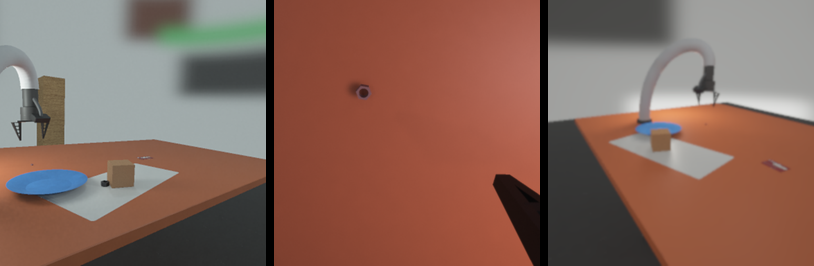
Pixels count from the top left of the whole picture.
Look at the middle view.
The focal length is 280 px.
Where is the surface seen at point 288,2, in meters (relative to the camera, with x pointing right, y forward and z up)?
(-0.075, 0.166, 0.083)

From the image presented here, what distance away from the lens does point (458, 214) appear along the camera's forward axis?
0.262 meters

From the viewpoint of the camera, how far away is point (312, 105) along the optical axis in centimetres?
19.8

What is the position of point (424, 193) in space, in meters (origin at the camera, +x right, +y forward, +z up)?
(0.014, 0.248, -0.053)

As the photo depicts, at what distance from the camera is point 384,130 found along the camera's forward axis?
8.48 inches

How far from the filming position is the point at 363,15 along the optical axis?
17.6cm

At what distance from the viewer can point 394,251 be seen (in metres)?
0.275

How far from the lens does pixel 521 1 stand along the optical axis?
187 millimetres

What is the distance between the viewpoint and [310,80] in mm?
190

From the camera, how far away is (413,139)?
22.2cm

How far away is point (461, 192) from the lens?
25.1 cm

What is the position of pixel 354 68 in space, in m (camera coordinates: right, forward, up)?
(-0.037, 0.191, 0.045)
